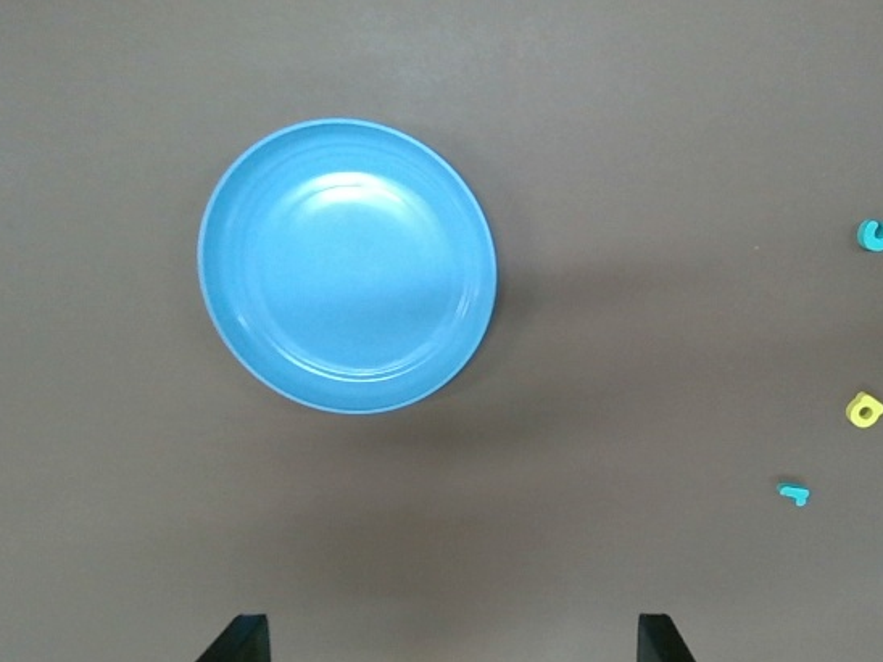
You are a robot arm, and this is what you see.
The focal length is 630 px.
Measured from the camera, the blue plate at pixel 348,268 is 0.44 m away.
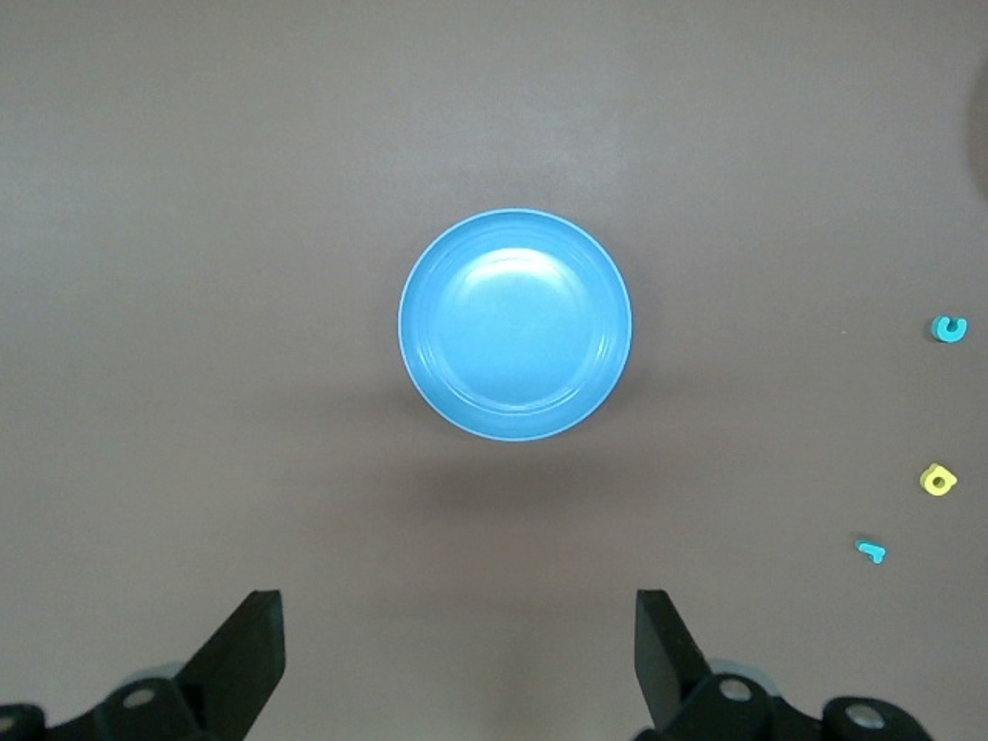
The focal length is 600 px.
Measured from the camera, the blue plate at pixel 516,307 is 0.52 m away.
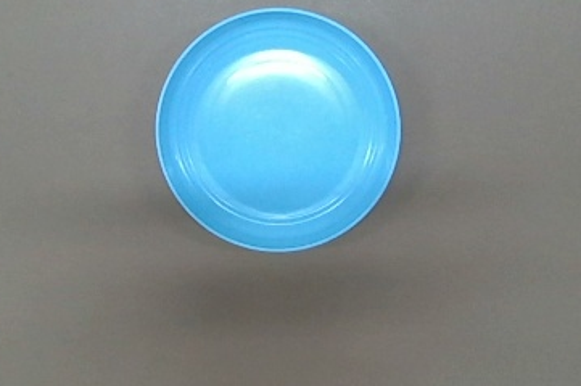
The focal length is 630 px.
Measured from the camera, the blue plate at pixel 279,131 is 0.52 m away.
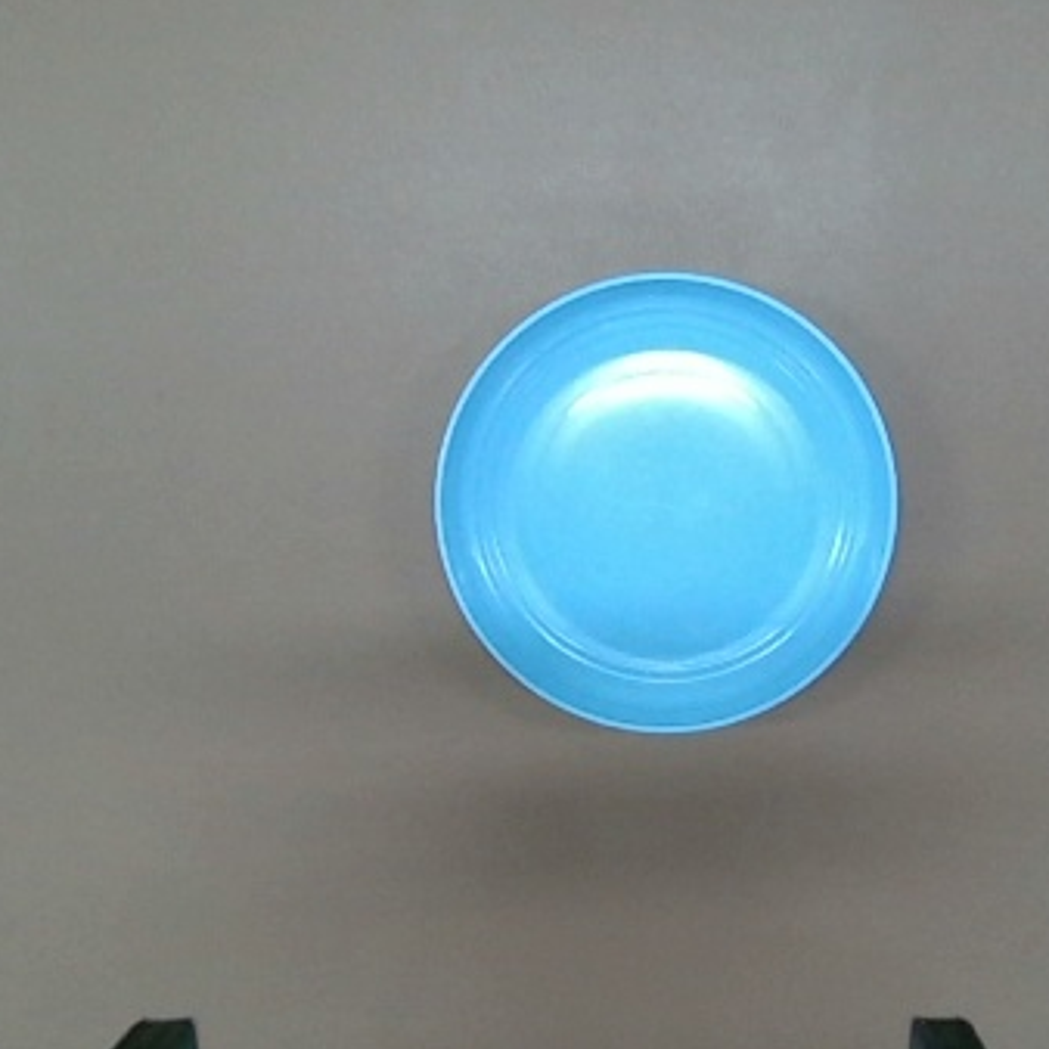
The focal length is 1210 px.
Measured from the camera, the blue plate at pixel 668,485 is 0.53 m away.
